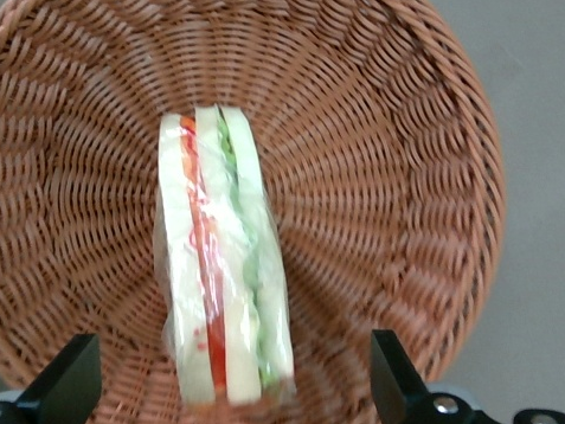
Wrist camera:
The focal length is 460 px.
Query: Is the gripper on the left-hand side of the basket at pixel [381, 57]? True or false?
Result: true
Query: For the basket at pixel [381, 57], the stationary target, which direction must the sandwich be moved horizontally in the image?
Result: right
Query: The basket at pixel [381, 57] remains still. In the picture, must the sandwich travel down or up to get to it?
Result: up
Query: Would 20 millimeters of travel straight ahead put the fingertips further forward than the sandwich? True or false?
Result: false
